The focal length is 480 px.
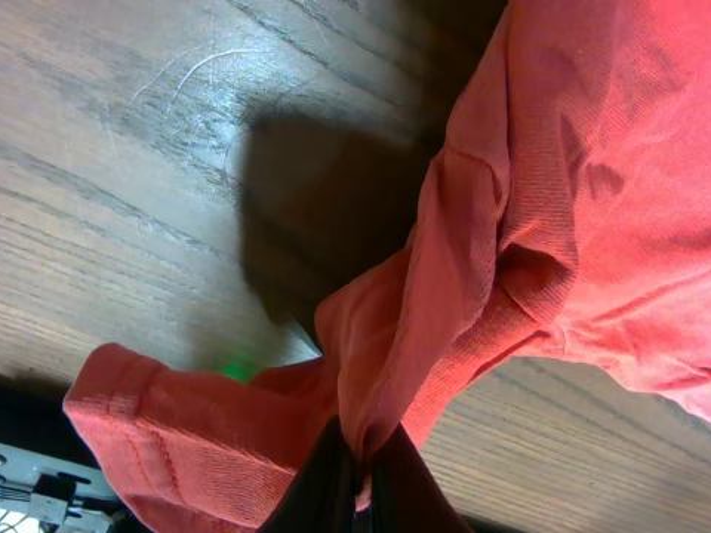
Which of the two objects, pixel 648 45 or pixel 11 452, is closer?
pixel 648 45

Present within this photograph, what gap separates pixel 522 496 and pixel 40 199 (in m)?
0.28

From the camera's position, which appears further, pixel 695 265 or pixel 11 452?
pixel 11 452

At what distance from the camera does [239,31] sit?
0.431 ft

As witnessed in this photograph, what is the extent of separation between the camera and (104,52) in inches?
5.35

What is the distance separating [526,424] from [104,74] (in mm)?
224

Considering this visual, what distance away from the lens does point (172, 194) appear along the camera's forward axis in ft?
0.54

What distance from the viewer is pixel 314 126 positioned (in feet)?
0.48

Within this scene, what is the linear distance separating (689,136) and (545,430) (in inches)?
5.90

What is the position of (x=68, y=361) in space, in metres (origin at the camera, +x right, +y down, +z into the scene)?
(-0.132, 0.044, 0.219)

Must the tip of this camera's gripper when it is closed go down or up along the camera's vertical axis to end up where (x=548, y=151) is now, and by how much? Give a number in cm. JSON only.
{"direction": "up", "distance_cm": 6.4}

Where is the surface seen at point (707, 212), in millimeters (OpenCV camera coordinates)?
(115, -18, 157)

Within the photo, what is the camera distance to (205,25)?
0.429ft

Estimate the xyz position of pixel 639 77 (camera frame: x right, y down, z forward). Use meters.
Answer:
(0.077, -0.051, 0.130)

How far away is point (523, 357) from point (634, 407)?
66mm

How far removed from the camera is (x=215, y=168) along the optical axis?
15.7 cm

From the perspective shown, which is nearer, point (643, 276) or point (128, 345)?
point (643, 276)

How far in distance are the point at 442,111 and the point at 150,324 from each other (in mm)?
145

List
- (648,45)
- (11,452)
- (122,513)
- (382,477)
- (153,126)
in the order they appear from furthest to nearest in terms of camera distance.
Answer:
(122,513)
(11,452)
(153,126)
(648,45)
(382,477)

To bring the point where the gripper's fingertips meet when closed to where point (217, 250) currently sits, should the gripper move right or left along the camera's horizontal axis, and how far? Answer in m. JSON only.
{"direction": "left", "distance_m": 0.050}

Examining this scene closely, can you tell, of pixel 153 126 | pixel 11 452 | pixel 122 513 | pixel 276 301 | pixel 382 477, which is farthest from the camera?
pixel 122 513

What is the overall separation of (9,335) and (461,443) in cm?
21.7

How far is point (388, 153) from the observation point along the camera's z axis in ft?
0.50

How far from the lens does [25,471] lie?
0.722 feet

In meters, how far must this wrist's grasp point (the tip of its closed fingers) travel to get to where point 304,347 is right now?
0.11

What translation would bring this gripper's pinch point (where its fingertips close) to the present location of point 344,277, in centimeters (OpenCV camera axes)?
(-0.3, -3.0, 8.7)

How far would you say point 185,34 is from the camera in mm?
132
